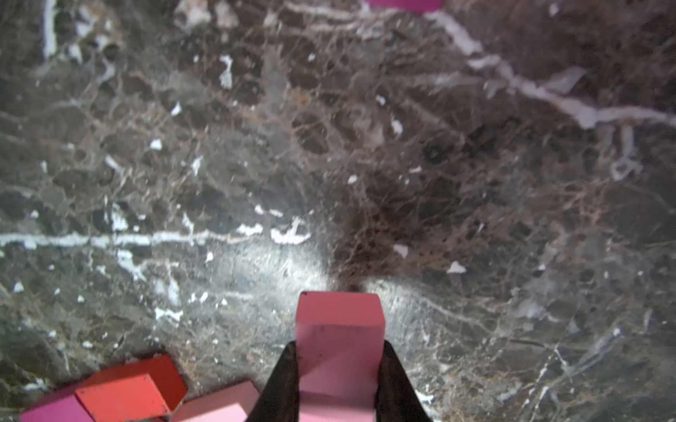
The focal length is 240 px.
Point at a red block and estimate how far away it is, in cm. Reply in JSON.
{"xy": [139, 390], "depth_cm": 14.6}
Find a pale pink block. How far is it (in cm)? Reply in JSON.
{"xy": [226, 405], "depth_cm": 14.2}
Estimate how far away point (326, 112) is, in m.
0.11
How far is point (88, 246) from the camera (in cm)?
14.1
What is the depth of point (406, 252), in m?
0.12
